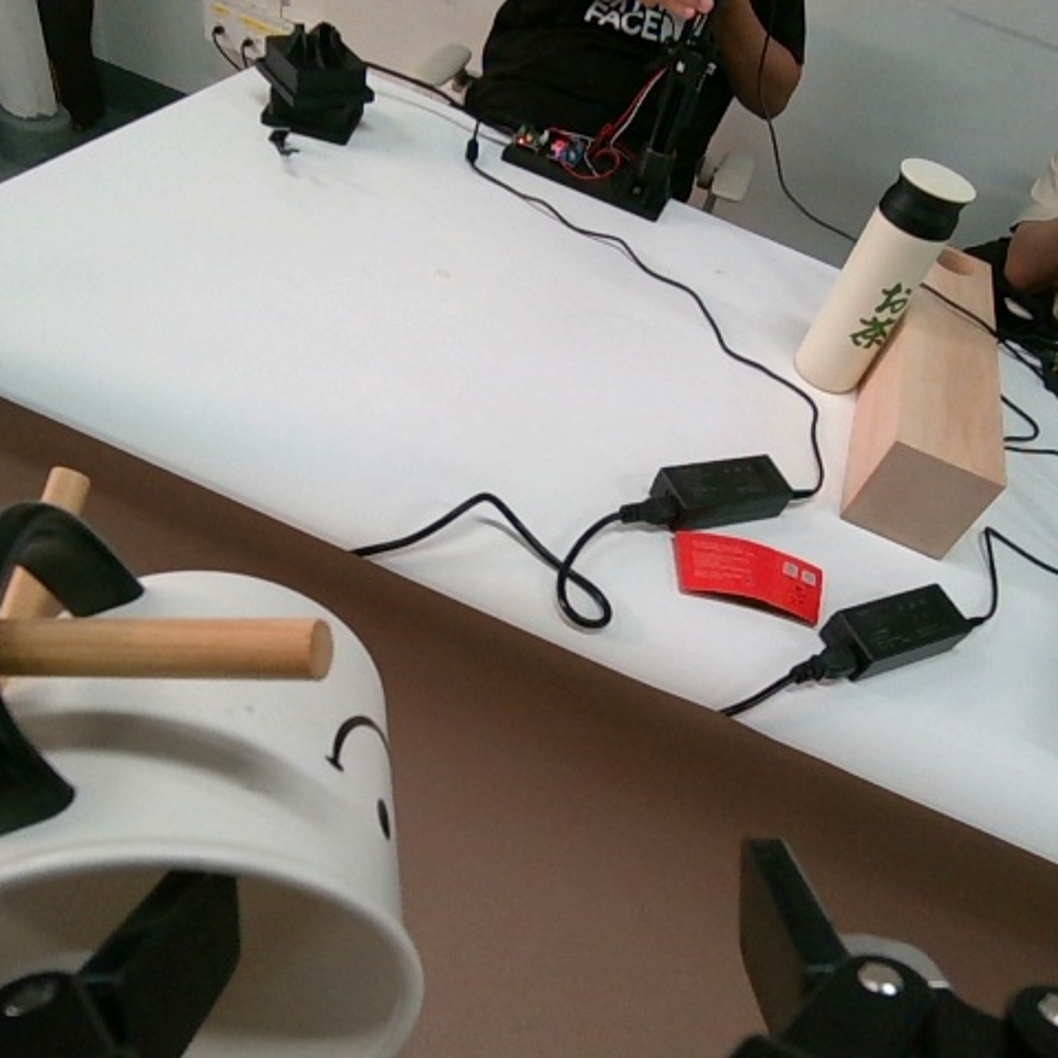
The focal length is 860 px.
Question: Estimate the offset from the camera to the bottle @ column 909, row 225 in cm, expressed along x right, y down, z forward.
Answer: (31.0, -26.8, 72.8)

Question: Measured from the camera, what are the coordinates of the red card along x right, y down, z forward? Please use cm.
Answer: (12.3, 1.8, 63.3)

